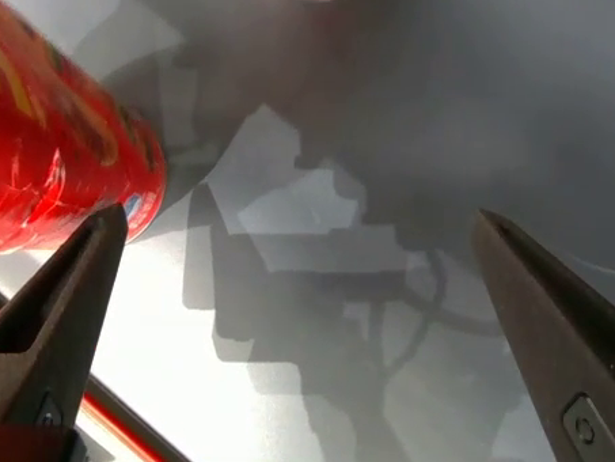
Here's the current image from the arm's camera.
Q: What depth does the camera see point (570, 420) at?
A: approx. 87 mm
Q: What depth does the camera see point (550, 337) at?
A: approx. 94 mm
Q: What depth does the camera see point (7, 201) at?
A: approx. 89 mm
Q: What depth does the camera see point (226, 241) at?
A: approx. 196 mm
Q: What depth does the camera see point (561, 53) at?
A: approx. 229 mm
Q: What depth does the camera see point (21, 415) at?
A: approx. 66 mm
